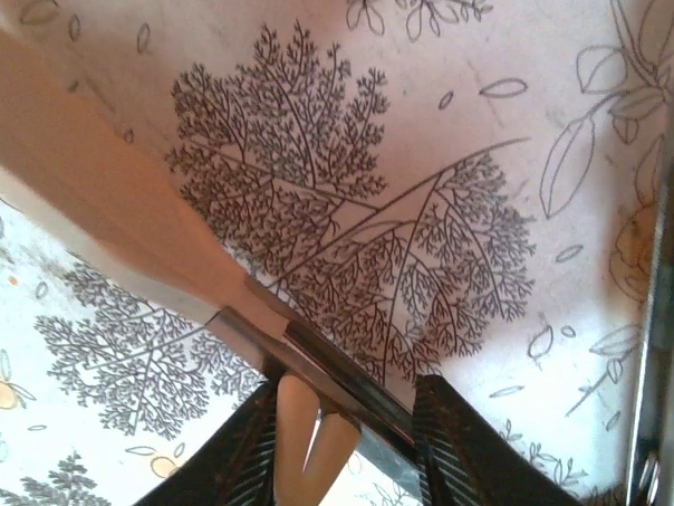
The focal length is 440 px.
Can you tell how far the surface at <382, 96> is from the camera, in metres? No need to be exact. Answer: The depth is 0.09 metres.
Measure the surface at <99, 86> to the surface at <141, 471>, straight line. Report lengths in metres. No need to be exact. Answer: Best guess: 0.11 metres.
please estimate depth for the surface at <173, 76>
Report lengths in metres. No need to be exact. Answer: Roughly 0.09 metres from the viewpoint.
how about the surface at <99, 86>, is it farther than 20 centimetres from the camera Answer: no
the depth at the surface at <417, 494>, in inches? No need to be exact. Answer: It's 4 inches away.
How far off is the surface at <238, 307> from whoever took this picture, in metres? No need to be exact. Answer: Somewhere near 0.09 metres.
